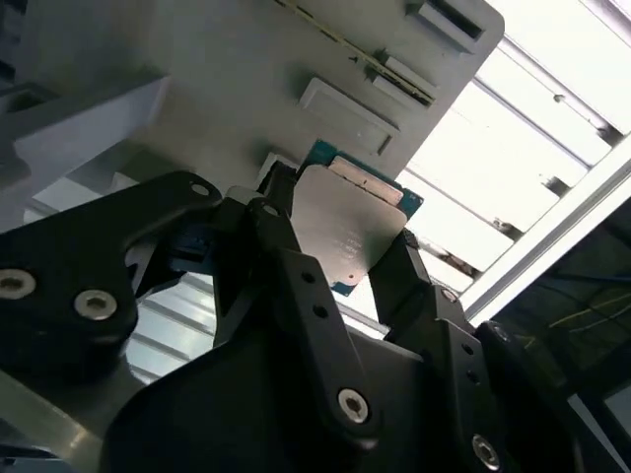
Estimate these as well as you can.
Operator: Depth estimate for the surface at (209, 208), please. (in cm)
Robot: 10.4 centimetres
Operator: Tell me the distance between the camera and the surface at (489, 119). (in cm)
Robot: 22.9 centimetres
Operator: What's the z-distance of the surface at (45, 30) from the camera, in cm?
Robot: 20.4 centimetres
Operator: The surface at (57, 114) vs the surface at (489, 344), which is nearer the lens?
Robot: the surface at (489, 344)
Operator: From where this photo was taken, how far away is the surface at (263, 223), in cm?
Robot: 10.5 centimetres
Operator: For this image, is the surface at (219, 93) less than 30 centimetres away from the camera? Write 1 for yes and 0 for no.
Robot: 1
